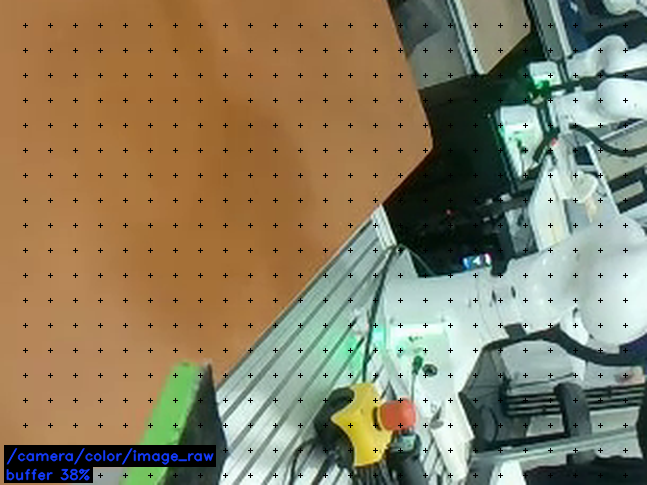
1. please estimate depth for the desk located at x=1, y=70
roughly 46.3 centimeters
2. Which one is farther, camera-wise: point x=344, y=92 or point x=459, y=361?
point x=459, y=361
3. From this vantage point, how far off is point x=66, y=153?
roughly 50.6 centimeters
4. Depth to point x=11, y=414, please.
roughly 41.1 centimeters
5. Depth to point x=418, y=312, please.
roughly 109.2 centimeters
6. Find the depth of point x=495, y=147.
roughly 201.1 centimeters
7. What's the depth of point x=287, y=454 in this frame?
roughly 79.7 centimeters
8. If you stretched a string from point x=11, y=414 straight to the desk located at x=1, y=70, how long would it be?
roughly 21.5 centimeters
